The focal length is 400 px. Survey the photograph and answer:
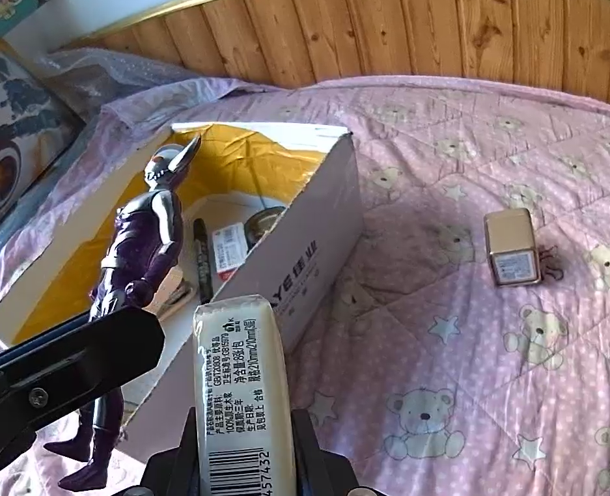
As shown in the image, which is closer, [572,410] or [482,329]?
[572,410]

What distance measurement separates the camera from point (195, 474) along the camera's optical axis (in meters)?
0.078

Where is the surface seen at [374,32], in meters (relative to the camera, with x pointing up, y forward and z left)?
(0.377, 0.624, -0.131)

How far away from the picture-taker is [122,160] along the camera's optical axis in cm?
66.5

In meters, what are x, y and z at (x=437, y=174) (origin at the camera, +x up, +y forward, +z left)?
(0.094, 0.470, -0.162)

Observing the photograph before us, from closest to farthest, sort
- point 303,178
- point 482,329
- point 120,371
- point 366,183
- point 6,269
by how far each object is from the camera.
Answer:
1. point 120,371
2. point 482,329
3. point 303,178
4. point 366,183
5. point 6,269

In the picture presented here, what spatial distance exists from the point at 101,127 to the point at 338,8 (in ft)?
1.715

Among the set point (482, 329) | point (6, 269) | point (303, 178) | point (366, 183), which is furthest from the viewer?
point (6, 269)

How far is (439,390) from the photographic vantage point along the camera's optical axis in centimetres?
28.4

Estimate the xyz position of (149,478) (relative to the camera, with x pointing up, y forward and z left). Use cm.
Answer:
(-5.2, 7.5, 3.4)

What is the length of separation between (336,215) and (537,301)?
0.199 m

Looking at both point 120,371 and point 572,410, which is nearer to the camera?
point 120,371

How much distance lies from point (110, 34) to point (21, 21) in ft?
0.825

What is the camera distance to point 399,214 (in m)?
0.428

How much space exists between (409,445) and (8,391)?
263 millimetres

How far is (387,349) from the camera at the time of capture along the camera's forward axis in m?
0.319

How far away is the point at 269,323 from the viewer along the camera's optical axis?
0.105m

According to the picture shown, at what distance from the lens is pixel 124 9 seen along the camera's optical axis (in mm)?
693

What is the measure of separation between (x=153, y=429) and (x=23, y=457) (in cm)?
24.0

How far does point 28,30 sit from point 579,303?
114.9 cm

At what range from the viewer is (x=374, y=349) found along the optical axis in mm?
320

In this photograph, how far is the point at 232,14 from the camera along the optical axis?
66.4 cm
